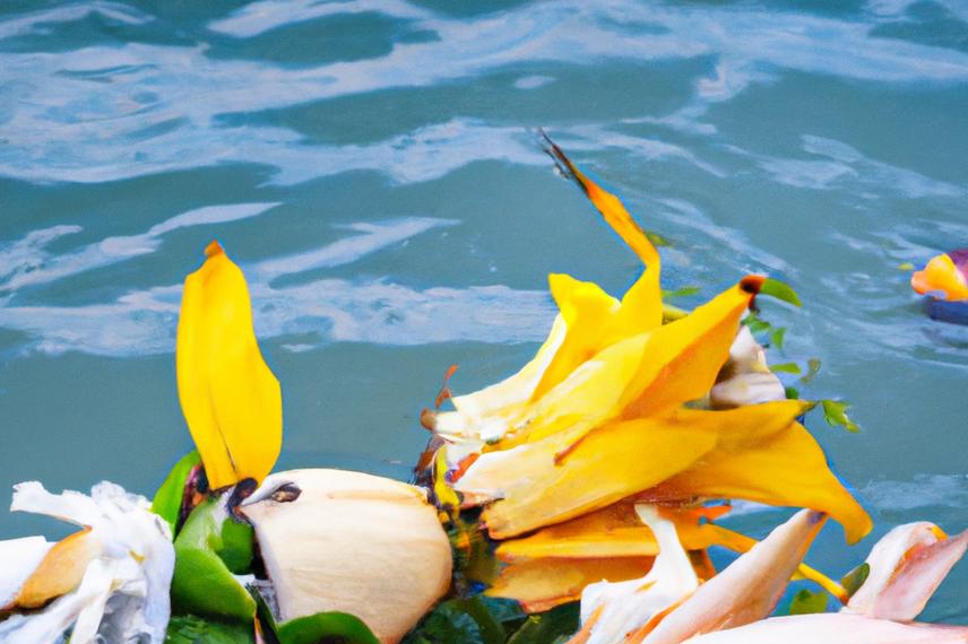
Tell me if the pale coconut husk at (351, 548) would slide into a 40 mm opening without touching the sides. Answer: No.
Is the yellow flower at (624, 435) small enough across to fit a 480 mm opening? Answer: Yes.
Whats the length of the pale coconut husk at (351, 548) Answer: Roughly 125 mm.
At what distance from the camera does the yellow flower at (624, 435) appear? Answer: Roughly 1109 mm.
